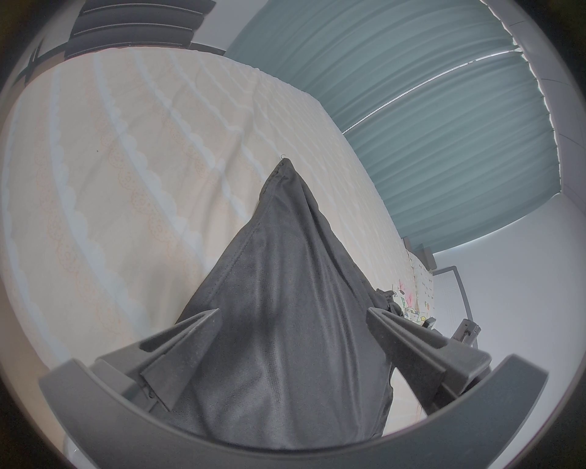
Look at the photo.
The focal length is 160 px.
### Is pixel (429, 220) or pixel (230, 122) the nearer one?
Pixel (230, 122) is closer to the camera.

### Is pixel (291, 364) or pixel (235, 96) the nearer one?
Pixel (291, 364) is closer to the camera.

### Is pixel (249, 347) or pixel (279, 317) the nearer one?
Pixel (249, 347) is closer to the camera.

### Pixel (396, 286) closer than 260 mm to the lens?
No

### Could you work out the distance between pixel (429, 220) and pixel (249, 347), in millimetres?
Approximately 2003 mm.

### How far is pixel (396, 286) away from pixel (291, 364), in millimetres?
My estimate is 588 mm.

